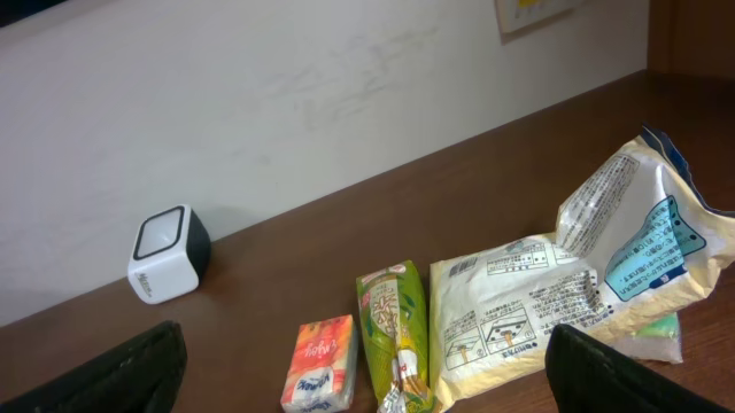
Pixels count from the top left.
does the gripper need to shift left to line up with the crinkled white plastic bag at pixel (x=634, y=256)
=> No.
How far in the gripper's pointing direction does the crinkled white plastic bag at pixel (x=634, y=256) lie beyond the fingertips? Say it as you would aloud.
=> Ten centimetres.
